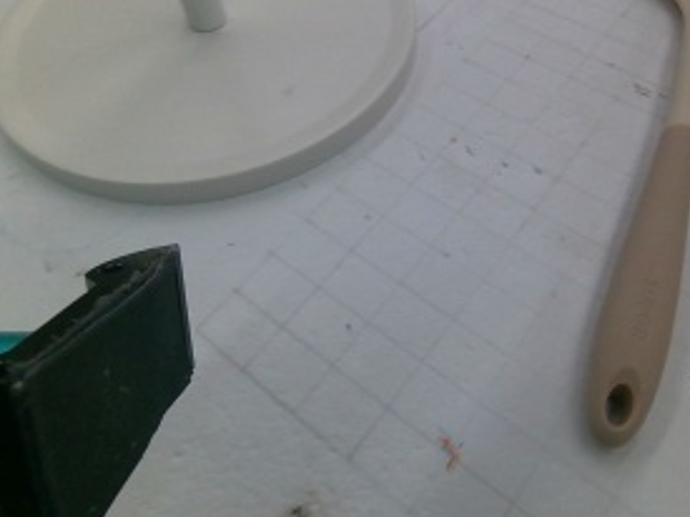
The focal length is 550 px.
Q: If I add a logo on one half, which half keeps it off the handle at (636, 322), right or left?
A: Left
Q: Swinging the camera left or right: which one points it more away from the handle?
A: Left
